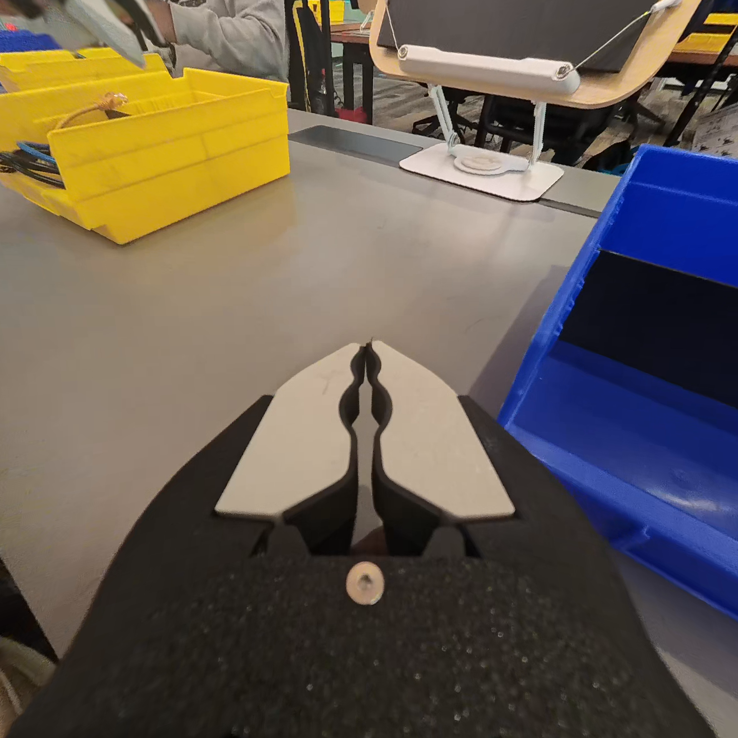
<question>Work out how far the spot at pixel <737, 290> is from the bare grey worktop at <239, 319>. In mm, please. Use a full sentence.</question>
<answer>The distance from the spot at pixel <737, 290> to the bare grey worktop at <239, 319> is 326 millimetres.</answer>
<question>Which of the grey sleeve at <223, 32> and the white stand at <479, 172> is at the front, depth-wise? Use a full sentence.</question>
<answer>Between the grey sleeve at <223, 32> and the white stand at <479, 172>, the one closer to the camera is the white stand.</answer>
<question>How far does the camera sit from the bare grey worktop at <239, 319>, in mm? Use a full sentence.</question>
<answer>The bare grey worktop at <239, 319> sits 266 millimetres from the camera.</answer>
